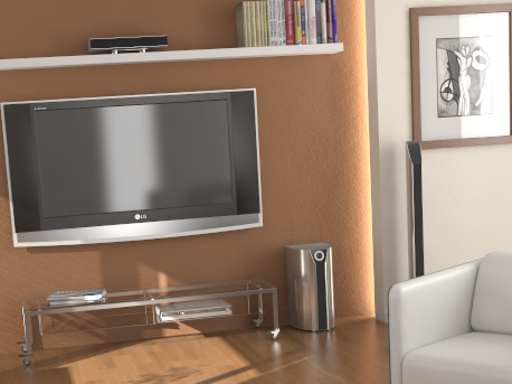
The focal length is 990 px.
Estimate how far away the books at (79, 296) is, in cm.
609.5
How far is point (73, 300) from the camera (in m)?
6.089
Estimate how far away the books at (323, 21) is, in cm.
629.9
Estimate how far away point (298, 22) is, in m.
6.236
